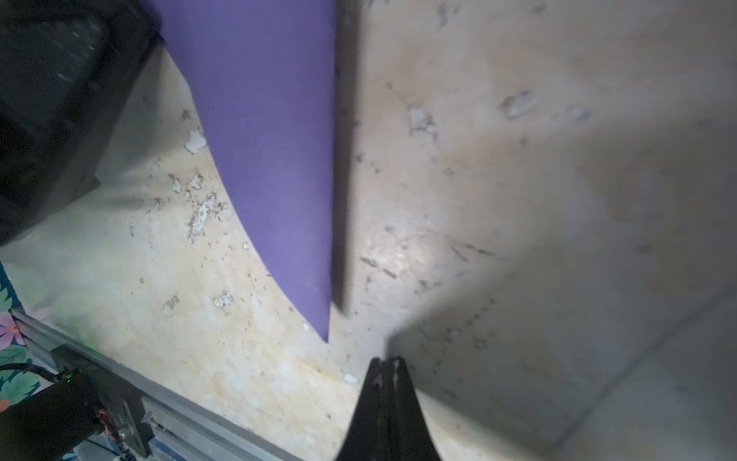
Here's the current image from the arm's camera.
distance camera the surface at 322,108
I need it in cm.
8.2 cm
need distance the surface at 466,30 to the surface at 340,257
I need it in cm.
7.4 cm
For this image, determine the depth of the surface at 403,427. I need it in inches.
2.5 in
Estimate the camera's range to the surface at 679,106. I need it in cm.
5.1 cm
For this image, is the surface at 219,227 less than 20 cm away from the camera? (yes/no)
Yes
